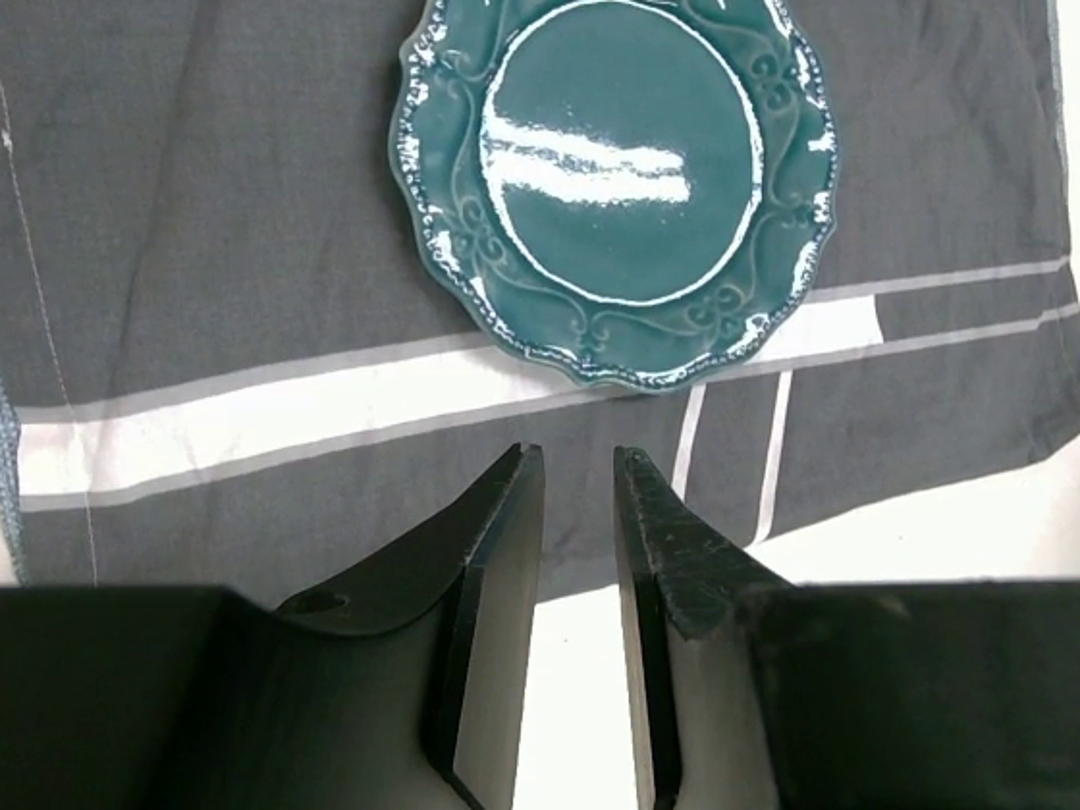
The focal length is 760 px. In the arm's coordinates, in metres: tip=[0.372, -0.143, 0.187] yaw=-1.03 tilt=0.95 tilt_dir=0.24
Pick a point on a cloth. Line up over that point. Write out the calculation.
Cloth: at (253, 394)
Where the gripper would land: (429, 417)
Gap right in the picture ≈ -0.065 m
Gap up in the picture ≈ 0.010 m
Picture right, in the arm's axes = (cos(yaw), sin(yaw)) = (cos(-1.03), sin(-1.03)) = (0.515, -0.857)
Picture up, in the arm's axes = (-sin(yaw), cos(yaw)) = (0.857, 0.515)
Move = gap right × picture right + gap up × picture up = -0.065 × (0.515, -0.857) + 0.010 × (0.857, 0.515) = (-0.025, 0.061) m
Goal = tip + move = (0.372, -0.143) + (-0.025, 0.061) = (0.347, -0.082) m
Distance to move = √((-0.025)² + 0.061²) = 0.066 m
Lined up already (within 0.02 m)? 0.066 ≥ 0.02, so no
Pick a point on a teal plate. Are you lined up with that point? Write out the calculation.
Teal plate: at (612, 143)
Where the gripper would land: (429, 417)
Gap right in the picture ≈ 0.077 m
Gap up in the picture ≈ 0.117 m
Picture right, in the arm's axes = (cos(yaw), sin(yaw)) = (cos(-1.03), sin(-1.03)) = (0.515, -0.857)
Picture up, in the arm's axes = (-sin(yaw), cos(yaw)) = (0.857, 0.515)
Move = gap right × picture right + gap up × picture up = 0.077 × (0.515, -0.857) + 0.117 × (0.857, 0.515) = (0.140, -0.006) m
Goal = tip + move = (0.372, -0.143) + (0.140, -0.006) = (0.512, -0.149) m
Distance to move = √(0.140² + (-0.006)²) = 0.140 m
Lined up (within 0.02 m)? 0.140 ≥ 0.02, so no
